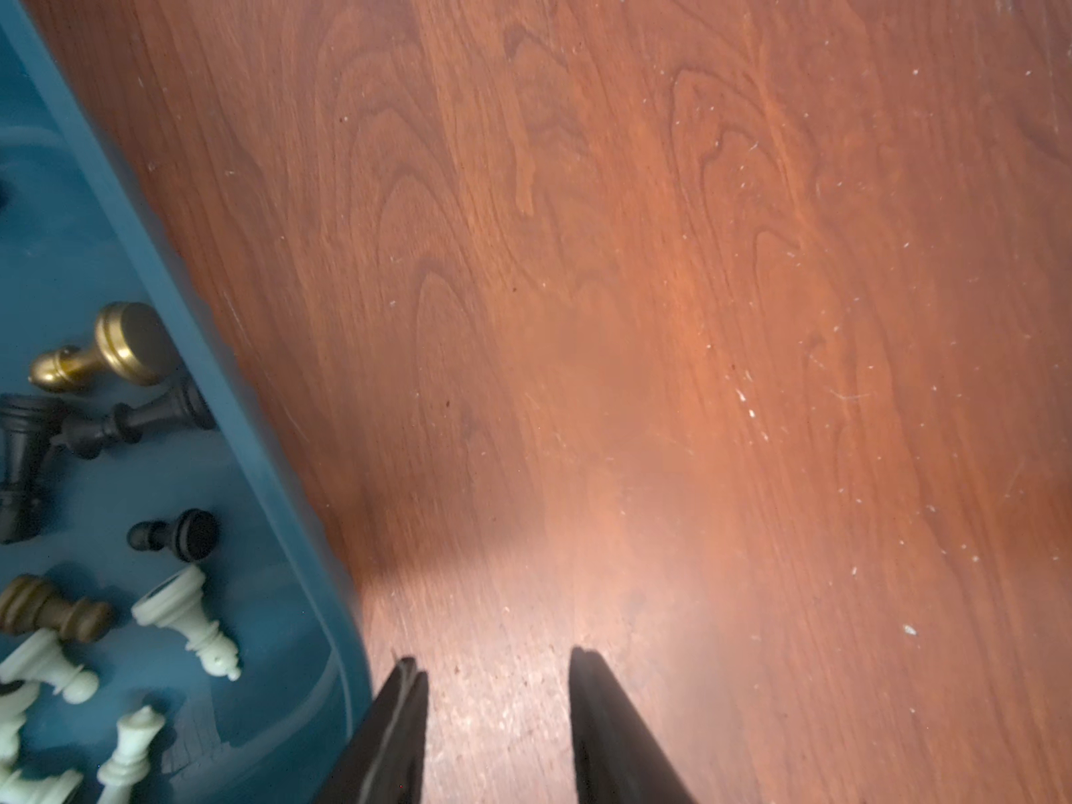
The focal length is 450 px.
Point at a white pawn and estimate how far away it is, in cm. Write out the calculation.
Pixel: (37, 662)
Opposite edges: (18, 647), (71, 703)
Size in pixels = sqrt((71 - 18)**2 + (703 - 647)**2) = 77 px
Actual size ~ 2.4 cm
Distance = focal length * actual size / size in pixels = 450 * 2.4 / 77 = 14.0 cm
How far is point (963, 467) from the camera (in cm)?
20.5
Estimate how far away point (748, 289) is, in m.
0.20
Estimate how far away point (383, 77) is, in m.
0.18
